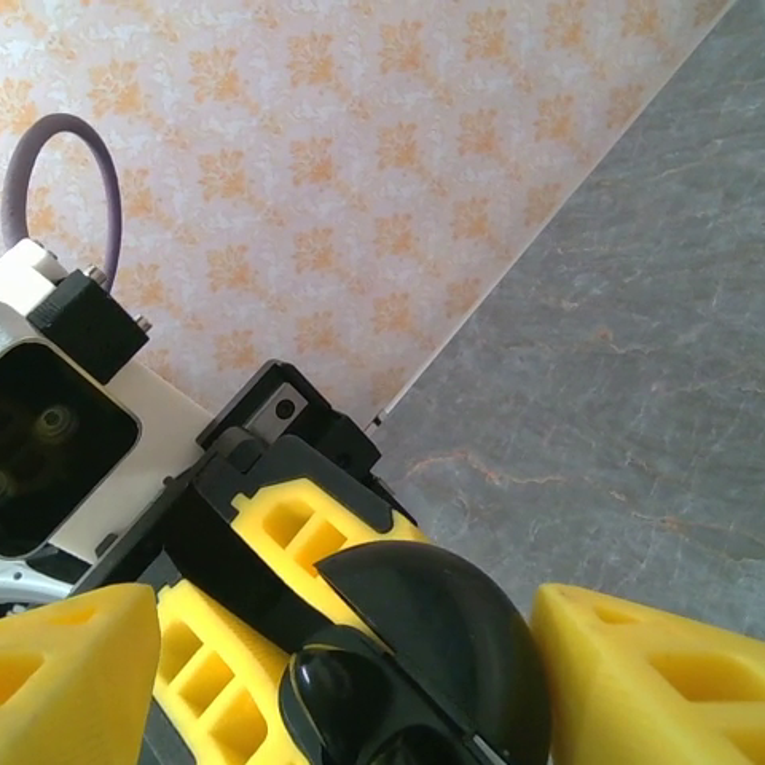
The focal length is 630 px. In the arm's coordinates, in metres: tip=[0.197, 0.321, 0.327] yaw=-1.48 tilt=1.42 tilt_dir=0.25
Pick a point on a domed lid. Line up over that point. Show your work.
Domed lid: at (447, 630)
Spot straight below the gripper: (352, 615)
Offset right in the image ≈ 0.014 m
Offset up in the image ≈ -0.006 m
Image right, in the arm's axes = (cos(yaw), sin(yaw)) = (cos(-1.48), sin(-1.48)) = (0.091, -0.996)
Image up, in the arm's axes = (-sin(yaw), cos(yaw)) = (0.996, 0.091)
Move = offset right × image right + offset up × image up = 0.014 × (0.091, -0.996) + (-0.006) × (0.996, 0.091) = (-0.005, -0.014) m
Goal = tip + move = (0.197, 0.321) + (-0.005, -0.014) = (0.192, 0.307) m
Distance to move = √((-0.005)² + (-0.014)²) = 0.015 m
Lined up already (within 0.02 m)? 0.015 < 0.02, so yes
